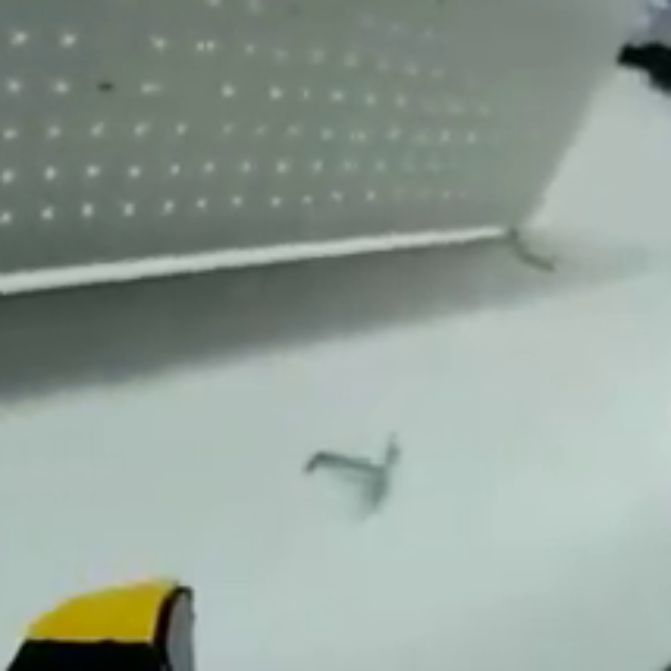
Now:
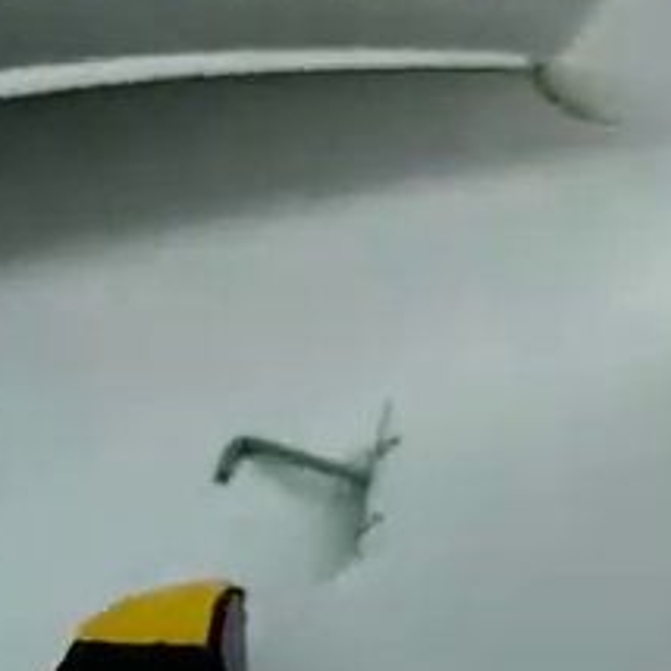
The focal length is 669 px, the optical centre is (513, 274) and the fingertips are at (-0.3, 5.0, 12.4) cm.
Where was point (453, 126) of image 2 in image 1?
[435, 286]
